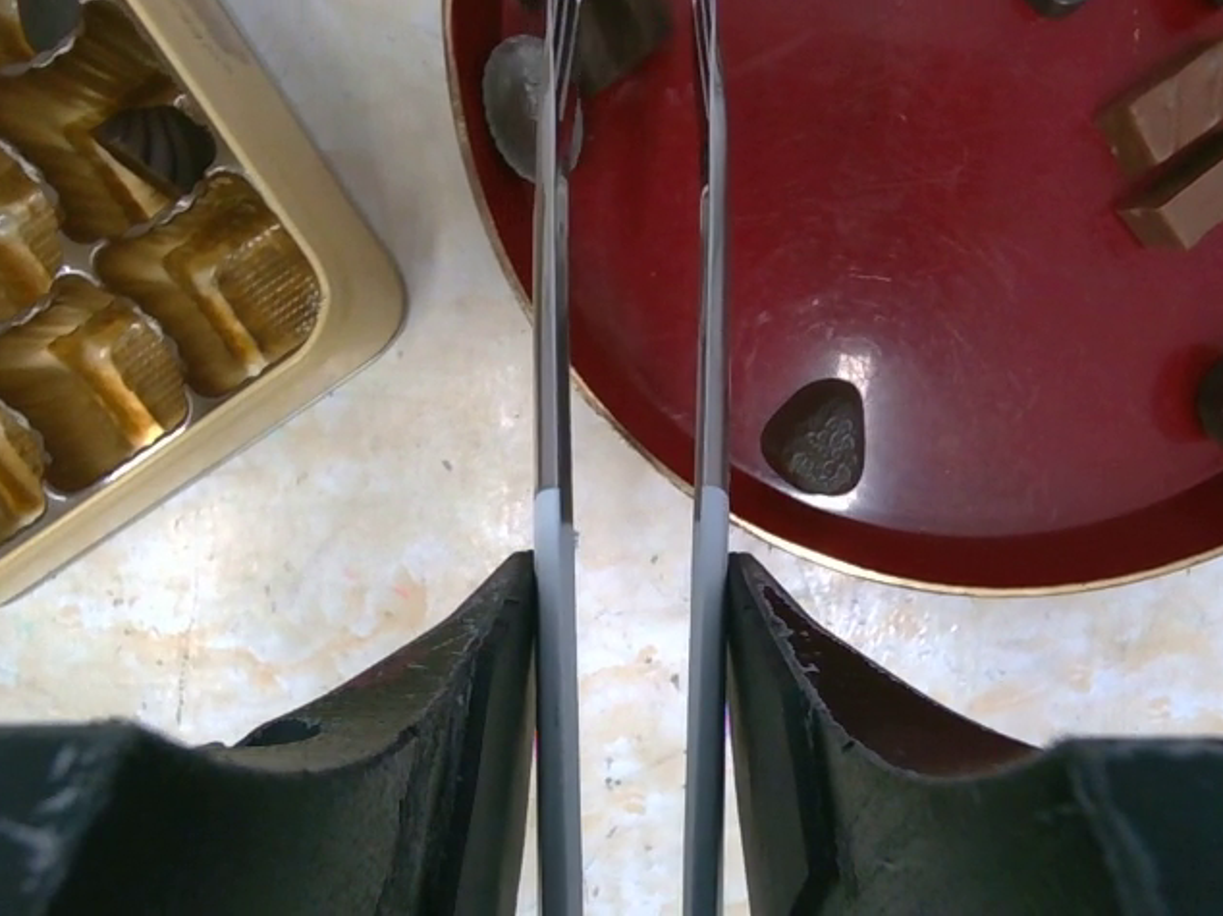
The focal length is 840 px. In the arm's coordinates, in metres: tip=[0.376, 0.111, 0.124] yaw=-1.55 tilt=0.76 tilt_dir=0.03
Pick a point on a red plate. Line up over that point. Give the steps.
Red plate: pixel (998, 280)
Spot straight below the gripper: (646, 486)
Offset right in the picture ≈ 0.102 m
Offset up in the picture ≈ 0.063 m
Picture right, in the arm's axes = (cos(yaw), sin(yaw)) = (cos(-1.55), sin(-1.55)) = (0.021, -1.000)
Picture up, in the arm's axes = (-sin(yaw), cos(yaw)) = (1.000, 0.021)
Move = offset right × picture right + offset up × picture up = 0.102 × (0.021, -1.000) + 0.063 × (1.000, 0.021) = (0.065, -0.101) m
New position = tip + move = (0.376, 0.111) + (0.065, -0.101) = (0.441, 0.010) m
Distance to move = √(0.065² + (-0.101)²) = 0.120 m
Lined up before moving (within 0.02 m)? 0.120 ≥ 0.02, so no
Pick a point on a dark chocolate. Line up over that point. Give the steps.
Dark chocolate: pixel (622, 39)
Spot straight below the gripper: (646, 486)
Offset right in the picture ≈ -0.006 m
Offset up in the picture ≈ 0.124 m
Picture right, in the arm's axes = (cos(yaw), sin(yaw)) = (cos(-1.55), sin(-1.55)) = (0.021, -1.000)
Picture up, in the arm's axes = (-sin(yaw), cos(yaw)) = (1.000, 0.021)
Move = offset right × picture right + offset up × picture up = -0.006 × (0.021, -1.000) + 0.124 × (1.000, 0.021) = (0.124, 0.009) m
New position = tip + move = (0.376, 0.111) + (0.124, 0.009) = (0.500, 0.120) m
Distance to move = √(0.124² + 0.009²) = 0.124 m
Lined up before moving (within 0.02 m)? 0.124 ≥ 0.02, so no
